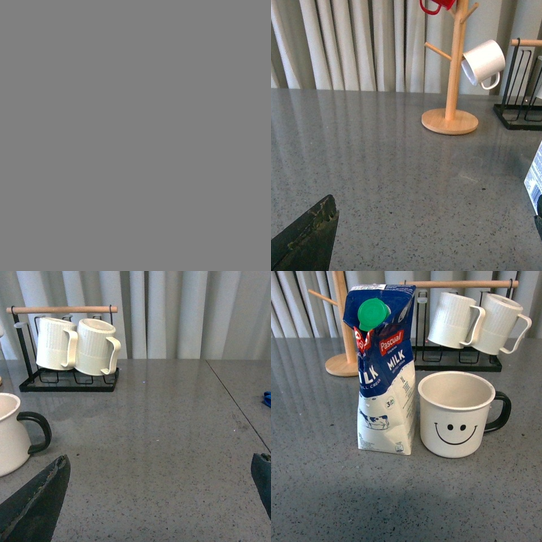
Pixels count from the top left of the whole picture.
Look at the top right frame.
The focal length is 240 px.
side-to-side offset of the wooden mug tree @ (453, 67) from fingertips Right: 7.5 centimetres
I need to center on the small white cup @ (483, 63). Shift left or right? Right
